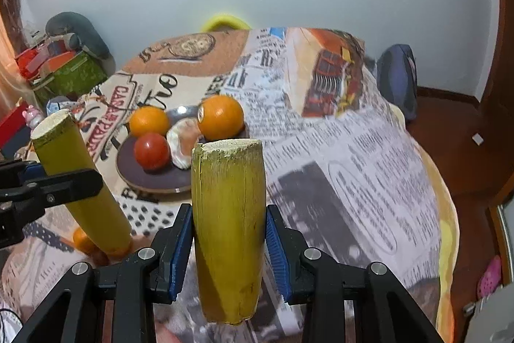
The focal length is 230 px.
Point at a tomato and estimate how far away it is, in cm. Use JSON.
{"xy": [151, 149], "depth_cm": 27.2}
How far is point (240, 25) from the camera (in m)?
1.165
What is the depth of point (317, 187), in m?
0.243
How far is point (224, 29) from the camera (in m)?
1.200
